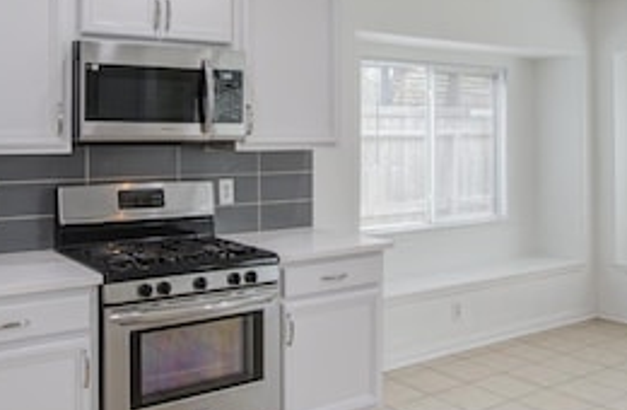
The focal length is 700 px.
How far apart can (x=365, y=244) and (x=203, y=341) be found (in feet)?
3.17

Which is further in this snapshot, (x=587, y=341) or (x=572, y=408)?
(x=587, y=341)

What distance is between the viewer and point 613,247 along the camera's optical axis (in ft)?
18.3

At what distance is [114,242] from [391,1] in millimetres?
2246

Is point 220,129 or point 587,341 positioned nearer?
point 220,129

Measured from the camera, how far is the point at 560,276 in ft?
18.0

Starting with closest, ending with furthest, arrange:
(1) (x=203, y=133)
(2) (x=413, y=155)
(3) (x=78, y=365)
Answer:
1. (3) (x=78, y=365)
2. (1) (x=203, y=133)
3. (2) (x=413, y=155)

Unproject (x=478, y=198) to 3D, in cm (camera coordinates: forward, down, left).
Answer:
(545, -7, -126)

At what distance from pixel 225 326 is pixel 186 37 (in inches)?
51.1

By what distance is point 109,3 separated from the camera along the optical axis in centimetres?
287

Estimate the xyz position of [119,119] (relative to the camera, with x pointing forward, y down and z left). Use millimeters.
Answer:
(2892, -370, 830)

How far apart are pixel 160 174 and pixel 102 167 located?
296 mm

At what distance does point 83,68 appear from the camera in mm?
2768

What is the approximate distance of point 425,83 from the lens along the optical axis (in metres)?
4.98

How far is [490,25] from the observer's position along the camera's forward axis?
4.75m

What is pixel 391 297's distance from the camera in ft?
14.5

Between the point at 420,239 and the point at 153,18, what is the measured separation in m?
2.71

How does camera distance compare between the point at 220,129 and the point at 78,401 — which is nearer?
the point at 78,401

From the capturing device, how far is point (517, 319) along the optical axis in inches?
205

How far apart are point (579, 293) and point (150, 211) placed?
12.3 feet

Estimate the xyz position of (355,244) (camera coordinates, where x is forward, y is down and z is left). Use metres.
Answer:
(3.42, 0.18, -0.20)

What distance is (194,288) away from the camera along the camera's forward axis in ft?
9.21

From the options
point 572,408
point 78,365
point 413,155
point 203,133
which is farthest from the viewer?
point 413,155
